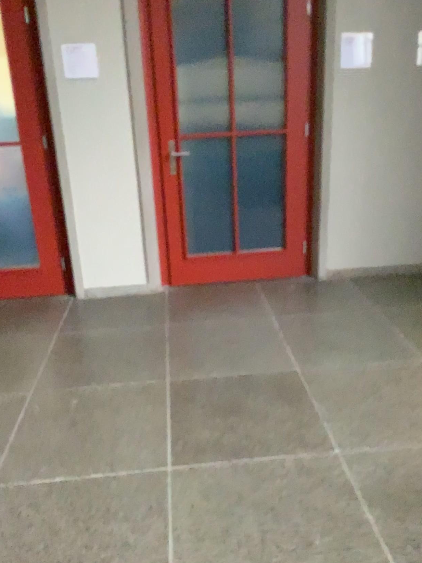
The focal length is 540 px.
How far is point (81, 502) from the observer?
199 cm

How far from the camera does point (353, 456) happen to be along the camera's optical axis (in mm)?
2165

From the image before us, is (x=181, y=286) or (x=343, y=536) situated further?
(x=181, y=286)

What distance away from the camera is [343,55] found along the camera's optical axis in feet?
11.8

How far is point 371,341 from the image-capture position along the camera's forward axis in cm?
311

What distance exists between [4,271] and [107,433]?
79.1 inches

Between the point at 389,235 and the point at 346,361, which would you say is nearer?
the point at 346,361

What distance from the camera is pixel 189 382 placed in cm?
279

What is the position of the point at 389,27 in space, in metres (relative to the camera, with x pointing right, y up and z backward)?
(1.21, 1.71, -3.55)

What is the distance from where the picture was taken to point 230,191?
389cm

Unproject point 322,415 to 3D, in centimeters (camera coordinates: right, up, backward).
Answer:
(51, -61, -245)

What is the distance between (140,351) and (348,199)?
1.92 metres

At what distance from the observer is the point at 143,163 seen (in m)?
3.70

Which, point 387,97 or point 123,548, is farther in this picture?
point 387,97

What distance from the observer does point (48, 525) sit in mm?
1896

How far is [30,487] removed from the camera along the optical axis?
6.84ft

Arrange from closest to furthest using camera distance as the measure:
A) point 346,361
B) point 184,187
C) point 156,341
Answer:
point 346,361 → point 156,341 → point 184,187

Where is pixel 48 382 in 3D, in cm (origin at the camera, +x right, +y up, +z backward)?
(-85, -53, -284)

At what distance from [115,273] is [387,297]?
77.3 inches

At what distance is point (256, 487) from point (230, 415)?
49 centimetres

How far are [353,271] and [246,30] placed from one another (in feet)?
6.28

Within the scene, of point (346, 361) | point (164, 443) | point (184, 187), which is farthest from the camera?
point (184, 187)

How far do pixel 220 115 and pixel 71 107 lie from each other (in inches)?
39.5
